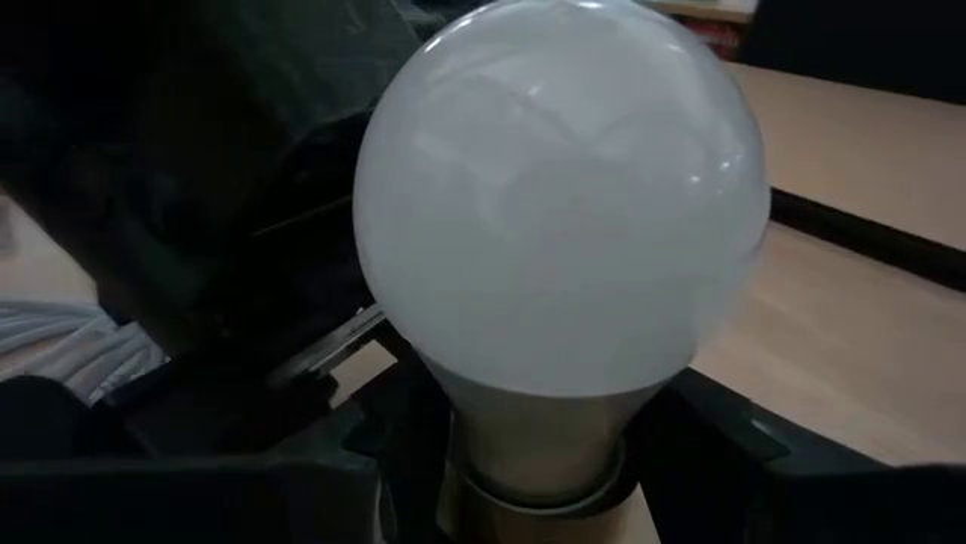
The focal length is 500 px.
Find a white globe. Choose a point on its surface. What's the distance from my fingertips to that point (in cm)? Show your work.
Where the fingertips would meet: at (534, 358), depth ≈ 10.9 cm
White globe: at (562, 197), depth ≈ 5.9 cm
Ahead = object depth − fingertip depth = 5.9 − 10.9 = -5.0 cm
Right of the fingertips ≈ -0.2 cm
Down from the fingertips ≈ -2.8 cm
Distance = √(ahead² + right² + down²) = √((-5.0)² + (-0.2)² + (-2.8)²) = 5.7 cm
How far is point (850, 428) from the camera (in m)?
0.212
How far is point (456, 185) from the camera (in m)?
0.061
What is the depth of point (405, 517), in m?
0.071
